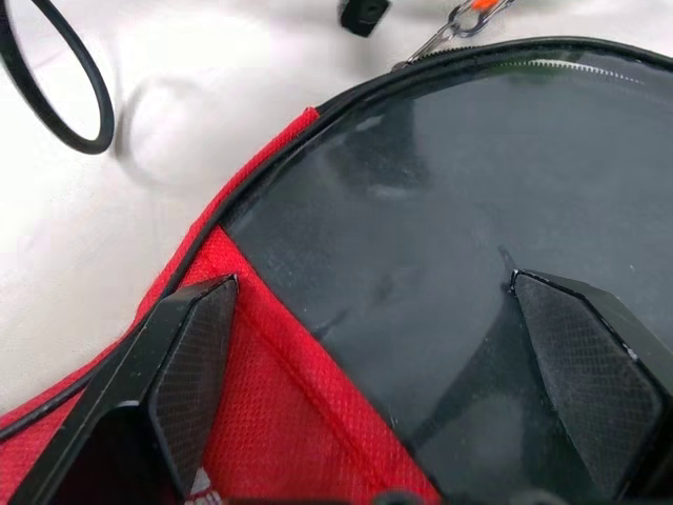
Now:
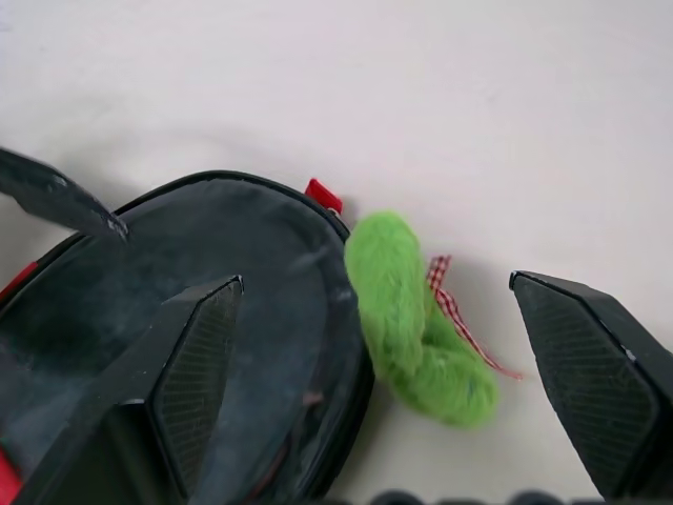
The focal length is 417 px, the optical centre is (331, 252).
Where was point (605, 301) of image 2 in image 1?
on the gripper
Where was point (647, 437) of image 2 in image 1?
on the gripper
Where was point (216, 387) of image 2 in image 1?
on the gripper
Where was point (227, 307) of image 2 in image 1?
on the gripper
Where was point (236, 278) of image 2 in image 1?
on the gripper
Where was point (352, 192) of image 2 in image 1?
out of view
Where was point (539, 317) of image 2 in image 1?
on the gripper
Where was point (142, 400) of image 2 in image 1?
on the gripper
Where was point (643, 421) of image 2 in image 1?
on the gripper
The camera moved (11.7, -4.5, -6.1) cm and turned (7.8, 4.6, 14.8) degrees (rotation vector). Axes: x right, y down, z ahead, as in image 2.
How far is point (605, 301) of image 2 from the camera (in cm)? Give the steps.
In image 1: it moves with the camera, so can't triangulate
Depth by eye ≈ 7.8 cm
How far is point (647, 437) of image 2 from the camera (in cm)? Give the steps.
In image 1: it moves with the camera, so can't triangulate
Depth by eye ≈ 6.1 cm
